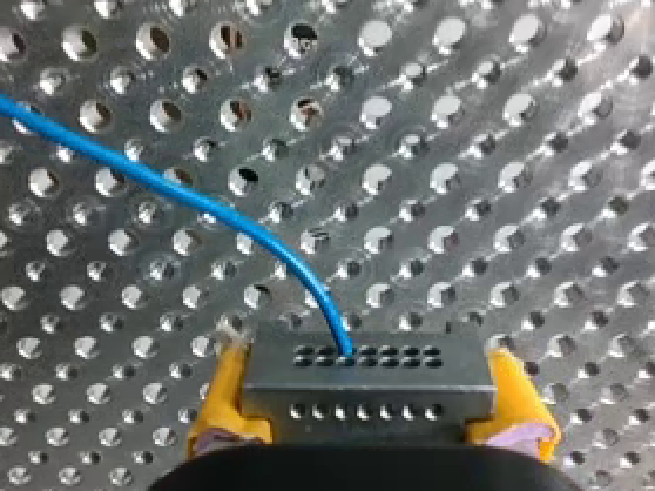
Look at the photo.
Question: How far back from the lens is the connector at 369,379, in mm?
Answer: Roughly 126 mm

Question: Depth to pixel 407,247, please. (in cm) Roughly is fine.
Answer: Roughly 22 cm

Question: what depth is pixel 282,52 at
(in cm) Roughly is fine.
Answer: Roughly 19 cm

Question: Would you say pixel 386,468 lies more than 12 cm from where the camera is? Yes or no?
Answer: No

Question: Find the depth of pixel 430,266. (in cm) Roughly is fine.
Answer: Roughly 22 cm

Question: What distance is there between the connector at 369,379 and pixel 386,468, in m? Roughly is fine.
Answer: Roughly 0.04 m

